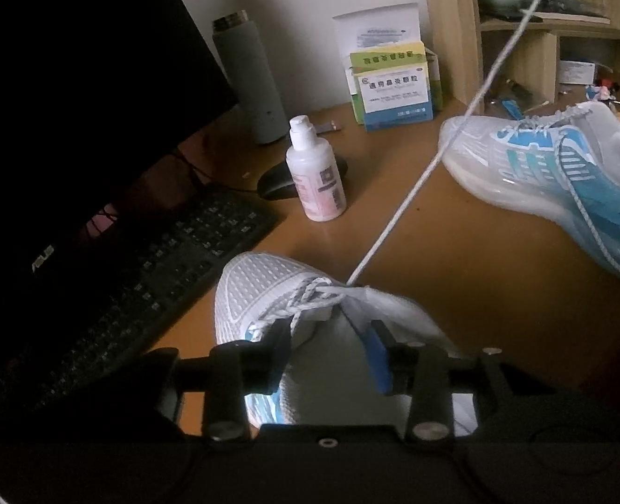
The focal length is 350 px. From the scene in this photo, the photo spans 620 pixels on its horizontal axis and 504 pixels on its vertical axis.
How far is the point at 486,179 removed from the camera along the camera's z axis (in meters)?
0.292

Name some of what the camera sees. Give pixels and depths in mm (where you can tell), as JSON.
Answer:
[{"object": "white shoe", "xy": [257, 292], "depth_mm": 228}, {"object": "small bottle", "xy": [317, 171], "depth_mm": 311}, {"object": "keyboard", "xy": [140, 273], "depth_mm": 338}, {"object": "white lace", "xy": [414, 189]}]

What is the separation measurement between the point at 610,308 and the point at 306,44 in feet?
1.798

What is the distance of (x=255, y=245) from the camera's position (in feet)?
1.172

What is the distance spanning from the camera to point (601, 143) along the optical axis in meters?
0.194

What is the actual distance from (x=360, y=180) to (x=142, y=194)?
298 millimetres

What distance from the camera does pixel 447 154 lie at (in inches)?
13.02

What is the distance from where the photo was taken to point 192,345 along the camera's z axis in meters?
0.286

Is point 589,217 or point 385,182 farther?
point 385,182

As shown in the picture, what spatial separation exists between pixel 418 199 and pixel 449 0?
31.5 cm

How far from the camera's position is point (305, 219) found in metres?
0.365

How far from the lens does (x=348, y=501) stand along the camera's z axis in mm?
43

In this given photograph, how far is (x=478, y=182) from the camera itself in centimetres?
30.2

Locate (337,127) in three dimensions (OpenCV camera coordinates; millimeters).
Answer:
(39, -185, 492)

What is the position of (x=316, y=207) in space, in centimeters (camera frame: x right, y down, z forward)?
(0.7, -4.4, 34.1)

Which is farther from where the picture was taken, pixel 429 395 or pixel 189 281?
pixel 189 281

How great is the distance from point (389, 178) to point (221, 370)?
33.1cm

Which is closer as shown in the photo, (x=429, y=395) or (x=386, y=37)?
(x=429, y=395)
